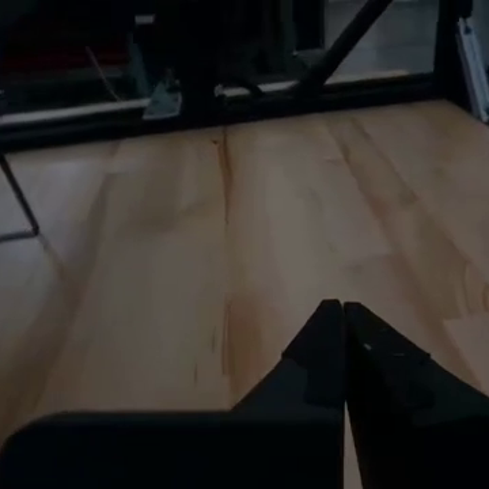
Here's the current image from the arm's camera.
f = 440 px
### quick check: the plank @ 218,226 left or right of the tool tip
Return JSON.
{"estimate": "left"}

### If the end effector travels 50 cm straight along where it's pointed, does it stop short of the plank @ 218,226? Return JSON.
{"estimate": false}

